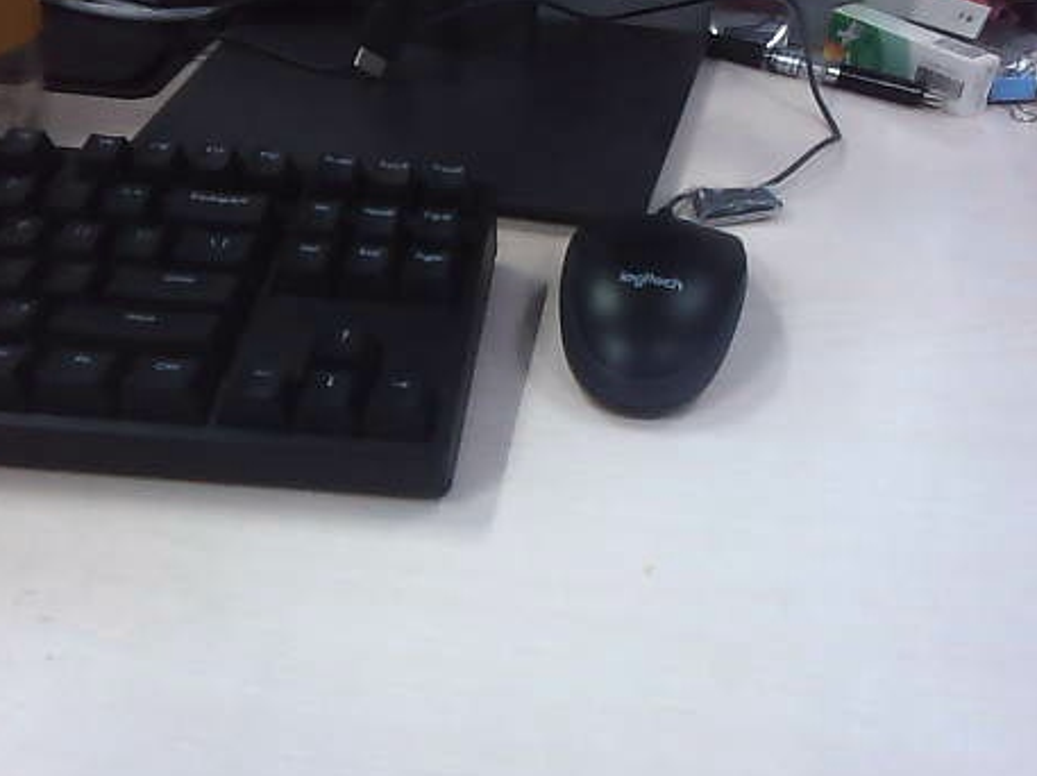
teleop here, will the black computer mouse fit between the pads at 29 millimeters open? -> No.
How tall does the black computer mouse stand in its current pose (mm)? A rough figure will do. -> 33 millimeters.
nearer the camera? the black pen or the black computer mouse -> The black computer mouse.
